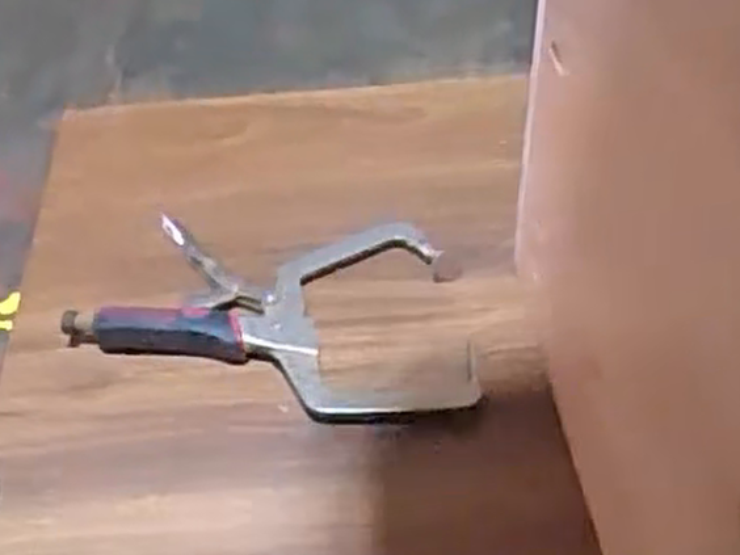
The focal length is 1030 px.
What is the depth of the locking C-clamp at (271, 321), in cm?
77.2
